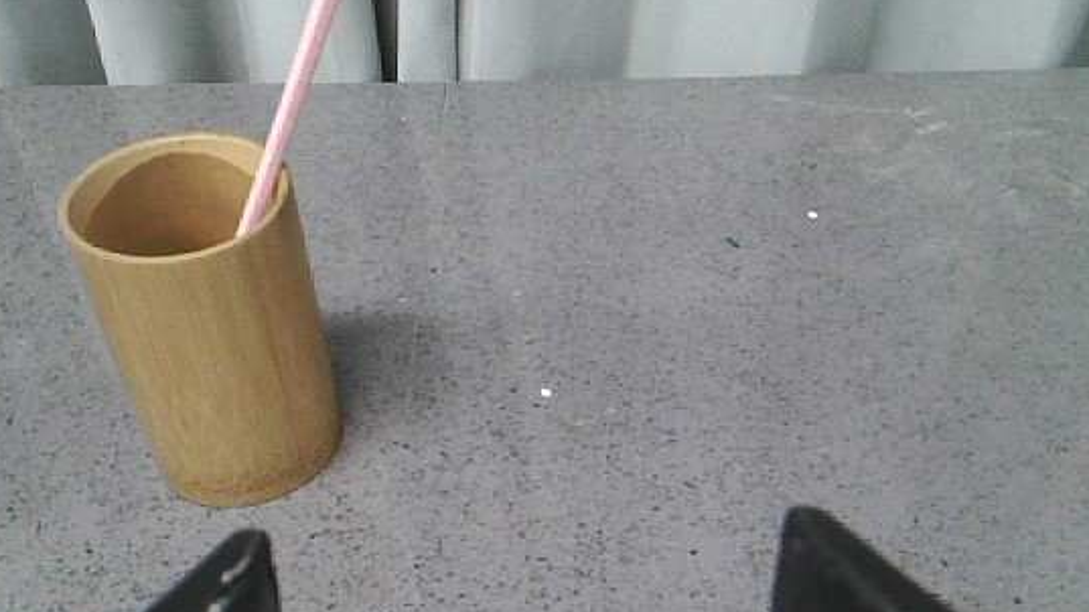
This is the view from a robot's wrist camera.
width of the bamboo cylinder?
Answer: roughly 0.074 metres
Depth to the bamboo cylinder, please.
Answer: roughly 0.339 metres
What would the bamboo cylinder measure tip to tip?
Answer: roughly 0.147 metres
